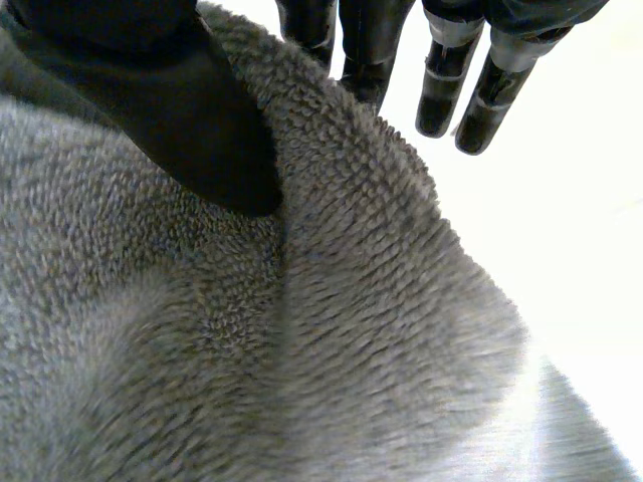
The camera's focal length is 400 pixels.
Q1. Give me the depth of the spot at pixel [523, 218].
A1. The camera is 59.0 cm from the spot at pixel [523, 218].

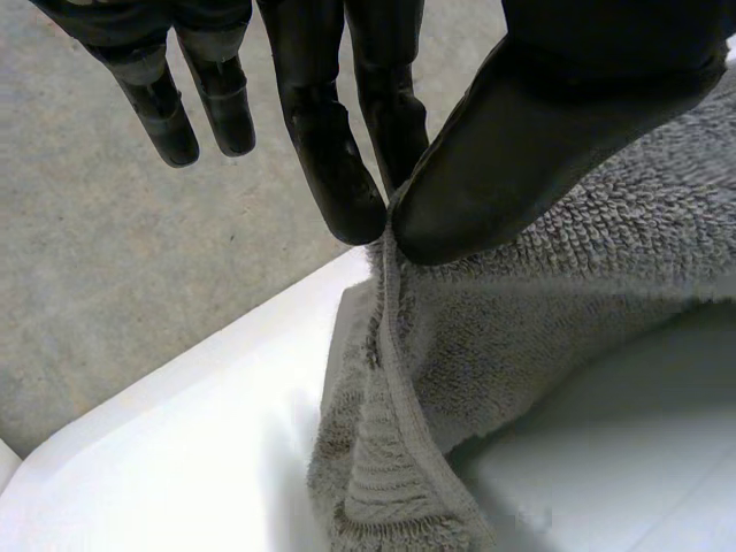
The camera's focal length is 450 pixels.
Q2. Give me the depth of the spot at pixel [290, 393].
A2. The camera is 35.8 cm from the spot at pixel [290, 393].

